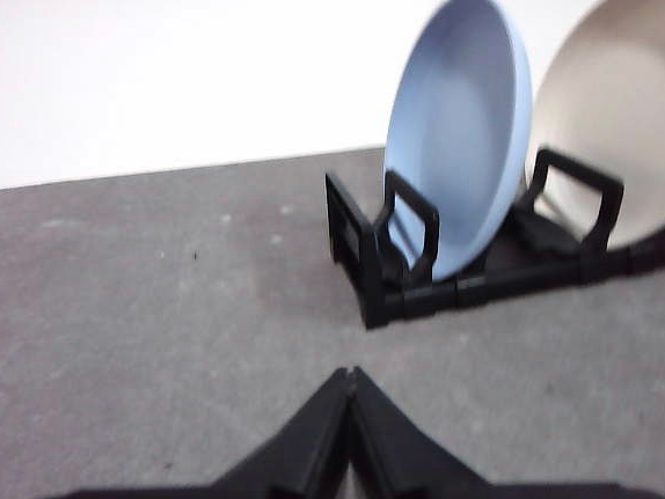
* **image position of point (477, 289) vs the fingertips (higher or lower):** higher
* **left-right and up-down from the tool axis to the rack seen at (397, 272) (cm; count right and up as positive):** [+3.7, -6.5]
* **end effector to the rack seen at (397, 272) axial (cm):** 27.1
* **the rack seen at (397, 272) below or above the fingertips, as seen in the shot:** above
